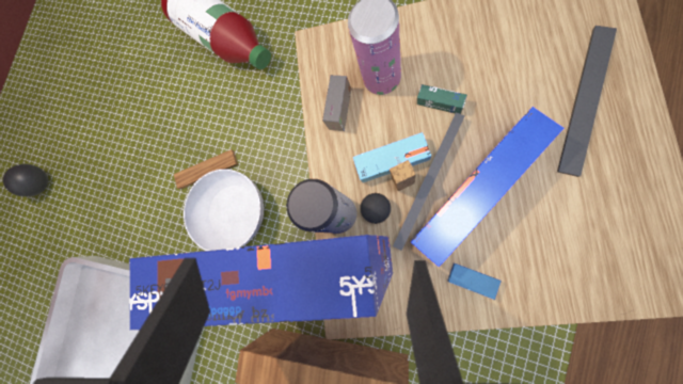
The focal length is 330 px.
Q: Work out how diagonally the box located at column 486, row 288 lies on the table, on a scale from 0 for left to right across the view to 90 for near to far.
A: 20°.
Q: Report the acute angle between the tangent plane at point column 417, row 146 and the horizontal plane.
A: 0°.
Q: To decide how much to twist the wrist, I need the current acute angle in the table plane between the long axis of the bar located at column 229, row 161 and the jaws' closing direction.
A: 21°.
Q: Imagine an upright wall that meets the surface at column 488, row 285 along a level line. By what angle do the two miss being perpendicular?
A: 0°.
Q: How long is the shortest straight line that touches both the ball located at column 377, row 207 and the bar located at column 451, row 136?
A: 20 mm.
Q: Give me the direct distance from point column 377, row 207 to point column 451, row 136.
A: 133 mm.
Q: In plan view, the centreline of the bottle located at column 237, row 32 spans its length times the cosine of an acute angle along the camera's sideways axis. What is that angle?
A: 38°.
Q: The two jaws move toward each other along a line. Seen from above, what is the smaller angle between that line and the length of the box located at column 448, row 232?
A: 48°.
